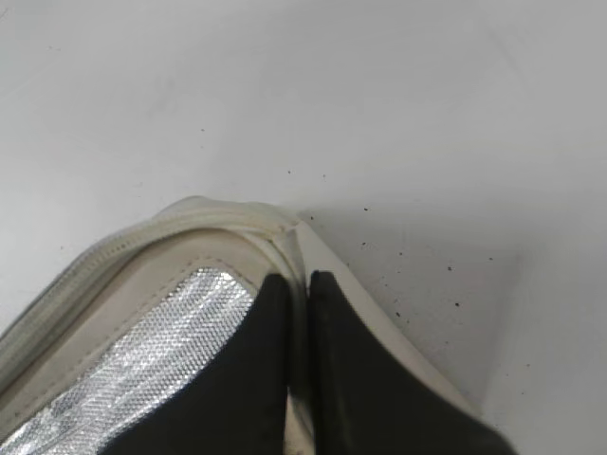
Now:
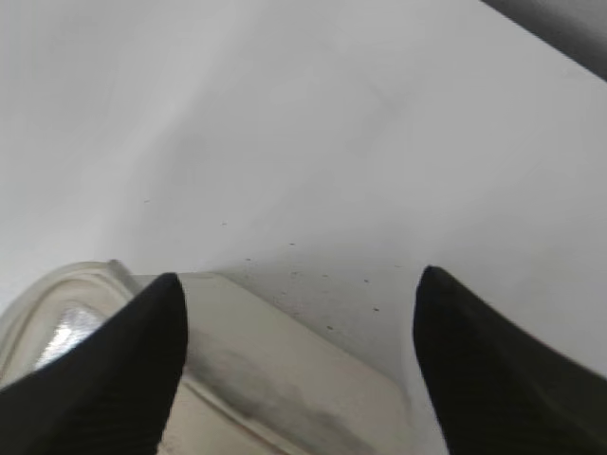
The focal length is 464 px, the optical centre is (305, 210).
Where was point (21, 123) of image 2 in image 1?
[68, 15]
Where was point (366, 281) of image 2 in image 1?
[441, 267]
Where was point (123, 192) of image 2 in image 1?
[174, 116]
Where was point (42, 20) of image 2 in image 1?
out of view
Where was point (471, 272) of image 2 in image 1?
[571, 281]
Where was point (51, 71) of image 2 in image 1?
out of view
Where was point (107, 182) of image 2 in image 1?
[157, 100]
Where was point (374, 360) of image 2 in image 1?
[433, 358]
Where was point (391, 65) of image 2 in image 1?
[522, 16]
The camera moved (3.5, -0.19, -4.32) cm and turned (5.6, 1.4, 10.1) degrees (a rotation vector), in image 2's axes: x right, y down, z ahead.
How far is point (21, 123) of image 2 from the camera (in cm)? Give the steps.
Same point in image 1: (68, 15)
Lens distortion: small
Without the rotation = (68, 15) rotated by (-5.6, -1.4, -10.1) degrees = (35, 108)
Disparity in y = 108 - 123 = -15 px
Pixels from centre = 108 - 210 = -102 px
Depth = (focal length · move down - pixels from centre · move ahead) / disparity = (464 · (-0.19) - (-102) · (-4.32)) / (-15) = (-88.16 - 440.64) / (-15) = -528.8 / (-15) = 35.3 cm
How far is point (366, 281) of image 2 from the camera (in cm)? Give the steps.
Same point in image 1: (441, 267)
Lens distortion: small
Without the rotation = (441, 267) rotated by (-5.6, -1.4, -10.1) degrees = (443, 289)
Disparity in x = 443 - 366 = 77 px
Pixels from centre = 443 - 305 = 138 px
Depth = (focal length · move right - pixels from centre · move ahead) / disparity = (464 · 3.5 - 138 · (-4.32)) / 77 = (1624 - (-596.16)) / 77 = 2220.16 / 77 = 28.8 cm
